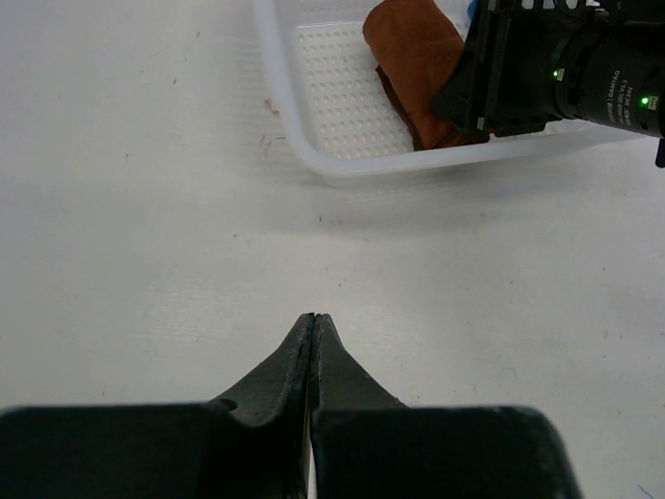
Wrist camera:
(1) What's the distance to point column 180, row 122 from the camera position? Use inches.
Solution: around 14.8 in
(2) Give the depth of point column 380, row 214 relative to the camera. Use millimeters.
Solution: around 378 mm
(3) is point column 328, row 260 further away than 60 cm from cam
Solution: no
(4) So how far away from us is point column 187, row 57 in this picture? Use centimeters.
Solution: around 39.8 cm
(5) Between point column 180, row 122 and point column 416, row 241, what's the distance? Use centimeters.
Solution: around 24.7 cm
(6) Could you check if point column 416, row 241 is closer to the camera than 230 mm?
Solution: no
